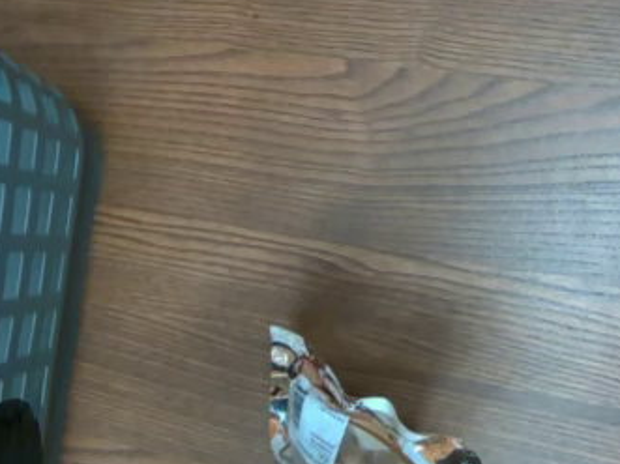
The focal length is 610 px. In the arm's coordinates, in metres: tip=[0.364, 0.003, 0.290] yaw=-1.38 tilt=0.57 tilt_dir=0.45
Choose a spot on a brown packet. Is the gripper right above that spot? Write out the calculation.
Brown packet: pixel (330, 435)
Going straight down, the gripper lands at: (426, 317)
Error right in the picture ≈ -0.043 m
Error up in the picture ≈ -0.052 m
Picture right, in the arm's axes = (cos(yaw), sin(yaw)) = (cos(-1.38), sin(-1.38)) = (0.190, -0.982)
Picture up, in the arm's axes = (-sin(yaw), cos(yaw)) = (0.982, 0.190)
Move = error right · picture right + error up · picture up = -0.043 · (0.190, -0.982) + (-0.052) · (0.982, 0.190) = (-0.059, 0.032) m
Goal = tip + move = (0.364, 0.003) + (-0.059, 0.032) = (0.305, 0.035) m
Length of the move = √((-0.059)² + 0.032²) = 0.067 m
Lined up (within 0.02 m)? 0.067 ≥ 0.02, so no
